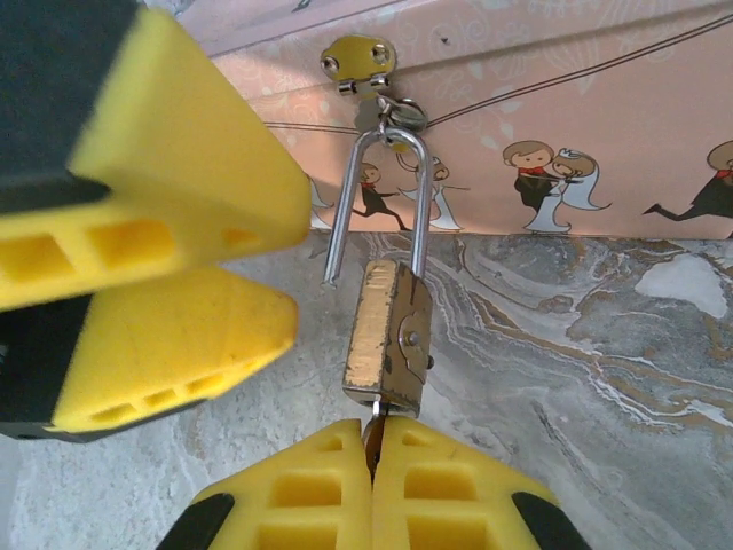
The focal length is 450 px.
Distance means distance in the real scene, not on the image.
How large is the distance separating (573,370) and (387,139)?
8.3 cm

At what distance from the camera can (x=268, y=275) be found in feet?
0.663

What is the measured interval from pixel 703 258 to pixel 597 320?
34mm

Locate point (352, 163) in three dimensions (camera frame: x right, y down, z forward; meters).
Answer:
(-0.004, -0.032, 0.126)

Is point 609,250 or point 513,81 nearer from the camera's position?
point 513,81

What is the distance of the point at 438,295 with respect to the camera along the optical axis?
15.7cm

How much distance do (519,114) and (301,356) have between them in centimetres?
10.8

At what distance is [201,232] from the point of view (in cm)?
6.8

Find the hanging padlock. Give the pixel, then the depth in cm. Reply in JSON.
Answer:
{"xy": [389, 338], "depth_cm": 8.4}

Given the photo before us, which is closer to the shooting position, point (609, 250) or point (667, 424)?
point (667, 424)

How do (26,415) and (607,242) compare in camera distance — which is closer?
(26,415)

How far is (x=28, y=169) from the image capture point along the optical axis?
1.92 inches

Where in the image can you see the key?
[372, 417]

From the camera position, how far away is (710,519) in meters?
0.093

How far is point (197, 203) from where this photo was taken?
6.2 centimetres

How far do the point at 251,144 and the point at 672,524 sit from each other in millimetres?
115

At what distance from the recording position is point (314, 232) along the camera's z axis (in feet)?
0.677

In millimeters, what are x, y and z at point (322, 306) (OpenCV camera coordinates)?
(-18, 12, 177)

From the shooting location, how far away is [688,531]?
0.306 ft
